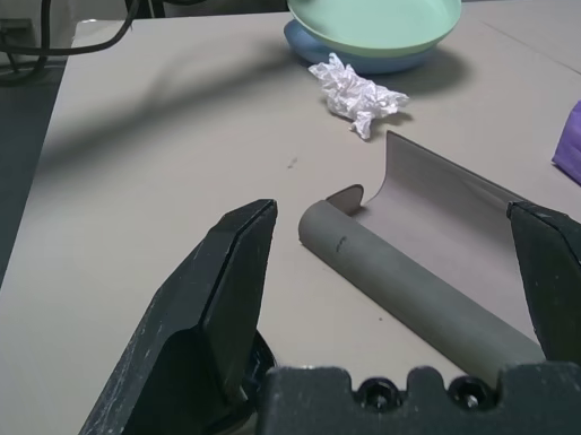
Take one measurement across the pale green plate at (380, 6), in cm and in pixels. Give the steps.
Actual size ~ 18.8 cm
Edge pixels: (289, 6), (460, 6)
Apparent size = 460 - 289 = 171 px
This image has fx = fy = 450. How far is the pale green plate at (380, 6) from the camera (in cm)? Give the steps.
Distance from the camera = focal length * actual size / apparent size = 450 * 18.8 / 171 = 49.5 cm
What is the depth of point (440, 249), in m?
0.286
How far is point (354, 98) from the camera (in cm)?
41.5
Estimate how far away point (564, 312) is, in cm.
9.2
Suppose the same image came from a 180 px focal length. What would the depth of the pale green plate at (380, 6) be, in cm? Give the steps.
Distance from the camera = focal length * actual size / apparent size = 180 * 18.8 / 171 = 19.8 cm
